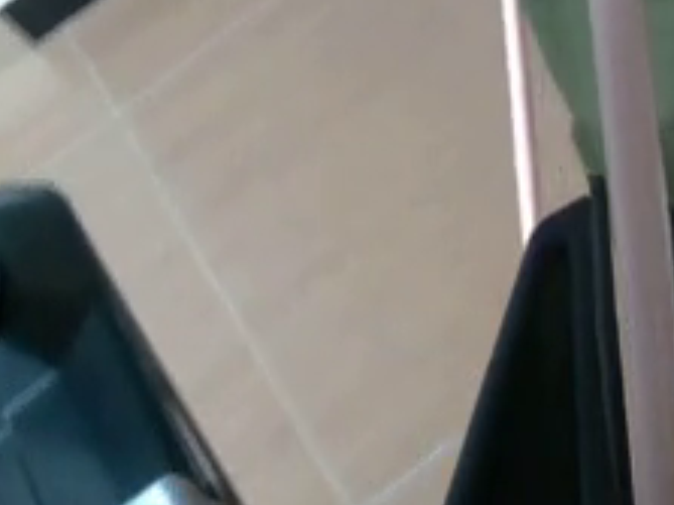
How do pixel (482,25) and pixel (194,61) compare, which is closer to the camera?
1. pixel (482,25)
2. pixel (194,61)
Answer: 1.
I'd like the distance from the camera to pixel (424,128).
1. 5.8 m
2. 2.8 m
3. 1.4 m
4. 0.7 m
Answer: 3.
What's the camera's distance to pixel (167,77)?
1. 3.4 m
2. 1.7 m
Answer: 2.
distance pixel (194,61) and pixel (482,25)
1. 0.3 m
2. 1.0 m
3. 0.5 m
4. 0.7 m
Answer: 3.
